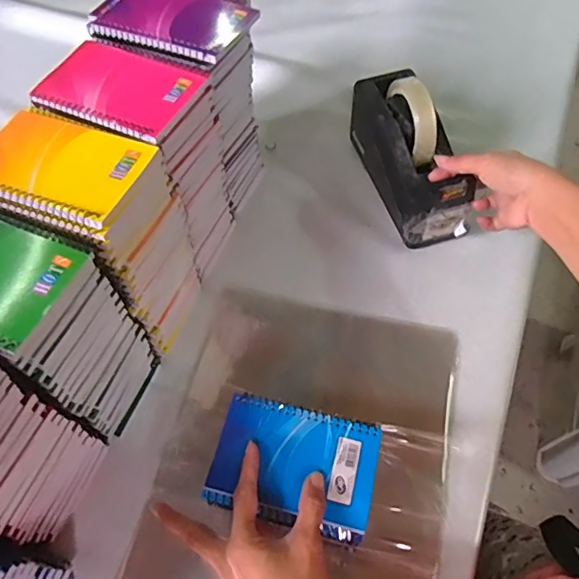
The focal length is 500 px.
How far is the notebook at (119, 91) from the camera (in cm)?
42.6
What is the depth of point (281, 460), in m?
0.402
